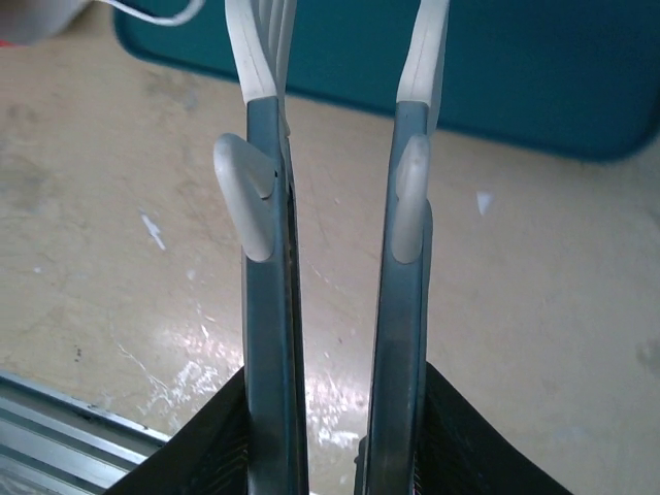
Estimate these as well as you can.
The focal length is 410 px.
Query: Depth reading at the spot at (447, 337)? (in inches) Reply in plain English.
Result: I'd estimate 10.7 in.
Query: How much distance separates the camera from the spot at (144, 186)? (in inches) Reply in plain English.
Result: Its depth is about 12.2 in.
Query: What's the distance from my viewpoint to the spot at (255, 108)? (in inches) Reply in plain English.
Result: That's 3.3 in.
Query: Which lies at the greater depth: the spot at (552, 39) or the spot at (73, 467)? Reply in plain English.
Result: Probably the spot at (73, 467).
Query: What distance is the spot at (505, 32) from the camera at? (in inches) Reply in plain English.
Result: 10.1 in from the camera.
